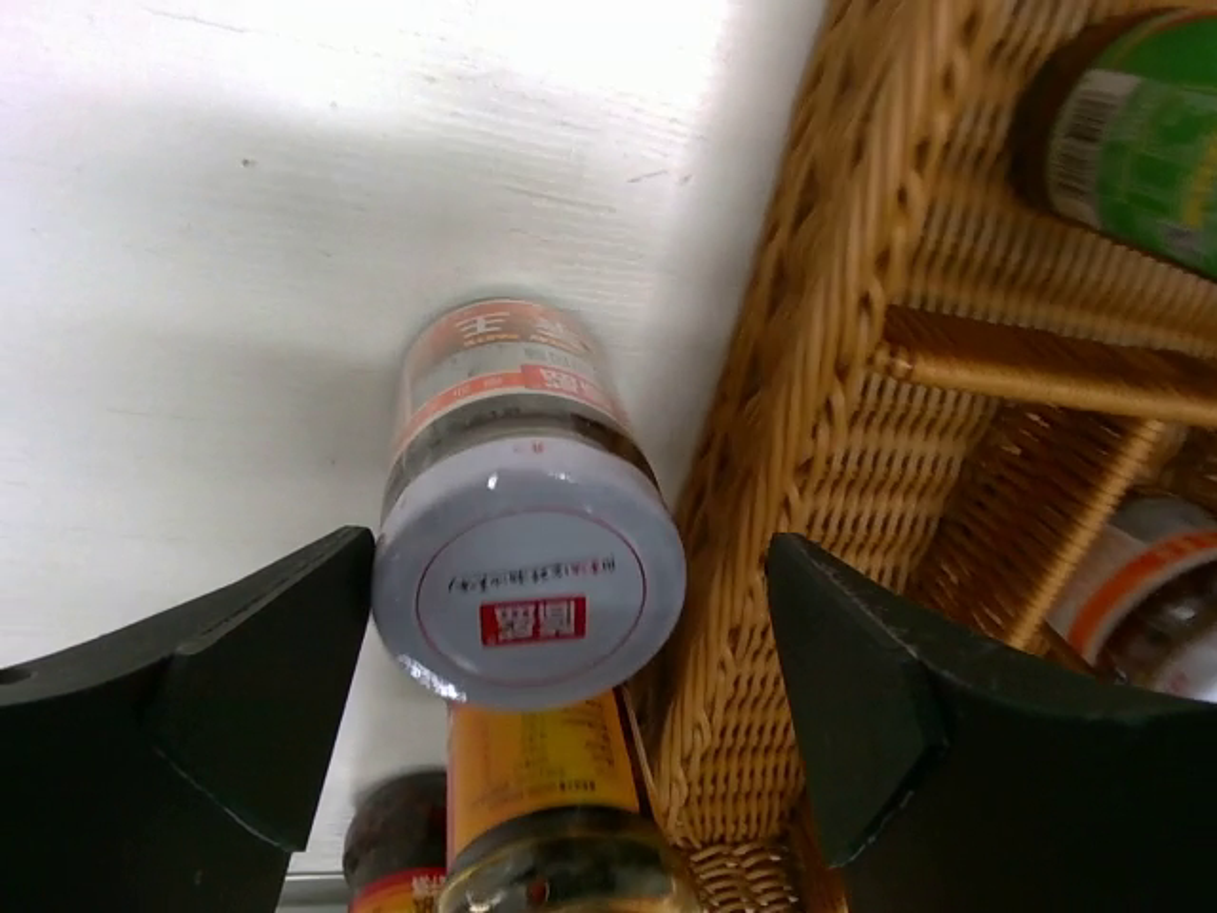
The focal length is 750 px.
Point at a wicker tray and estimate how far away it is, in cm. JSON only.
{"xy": [957, 375], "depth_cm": 17.2}
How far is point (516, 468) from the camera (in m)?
0.127
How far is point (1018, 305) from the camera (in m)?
0.230
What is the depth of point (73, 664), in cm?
8.0
